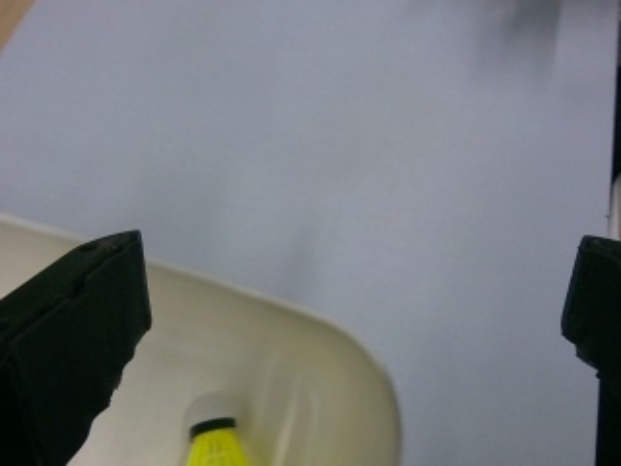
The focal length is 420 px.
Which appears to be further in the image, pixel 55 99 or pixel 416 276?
pixel 55 99

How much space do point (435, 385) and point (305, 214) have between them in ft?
0.478

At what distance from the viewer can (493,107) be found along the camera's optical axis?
0.344 meters

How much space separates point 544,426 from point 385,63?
0.296 meters

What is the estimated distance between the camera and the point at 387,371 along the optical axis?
274 millimetres

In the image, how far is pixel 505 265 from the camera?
0.301 meters

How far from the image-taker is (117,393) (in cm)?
26.3

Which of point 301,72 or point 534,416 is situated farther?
point 301,72

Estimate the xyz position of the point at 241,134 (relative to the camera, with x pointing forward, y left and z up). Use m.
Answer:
(0.327, 0.053, 0.076)

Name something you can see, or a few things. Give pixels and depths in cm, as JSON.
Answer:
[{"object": "yellow shuttlecock", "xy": [218, 445], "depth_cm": 23.4}]

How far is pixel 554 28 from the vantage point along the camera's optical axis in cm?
37.2

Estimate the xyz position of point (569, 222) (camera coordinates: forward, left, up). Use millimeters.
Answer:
(313, -195, 8)

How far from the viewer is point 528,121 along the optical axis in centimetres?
34.0

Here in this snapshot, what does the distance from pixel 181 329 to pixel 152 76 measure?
205 mm

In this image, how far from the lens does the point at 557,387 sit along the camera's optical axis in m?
0.275

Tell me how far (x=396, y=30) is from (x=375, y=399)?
0.994 ft

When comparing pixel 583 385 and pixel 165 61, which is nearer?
pixel 583 385

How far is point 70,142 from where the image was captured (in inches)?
12.58
